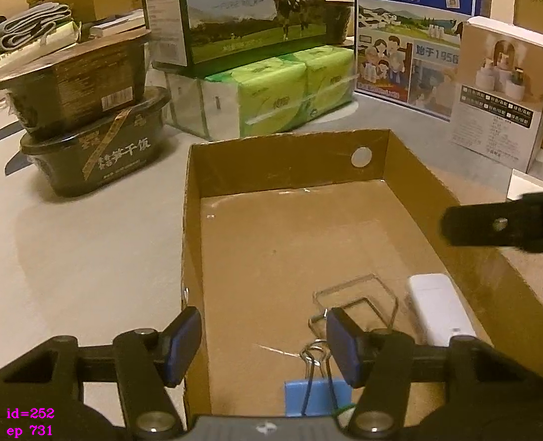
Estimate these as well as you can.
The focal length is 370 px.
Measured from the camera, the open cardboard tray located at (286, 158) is 0.373 meters away.
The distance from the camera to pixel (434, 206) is 0.309 meters.
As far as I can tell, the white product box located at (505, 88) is 0.388 meters from the camera.
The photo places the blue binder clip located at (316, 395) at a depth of 0.198 meters.
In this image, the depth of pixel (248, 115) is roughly 0.444 meters.
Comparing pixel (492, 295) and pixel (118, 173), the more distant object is pixel (118, 173).
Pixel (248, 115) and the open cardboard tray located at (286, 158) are 0.106 meters apart.
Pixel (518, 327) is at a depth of 0.201 meters.
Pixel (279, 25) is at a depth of 0.494 meters.
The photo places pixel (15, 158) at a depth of 0.513 meters.
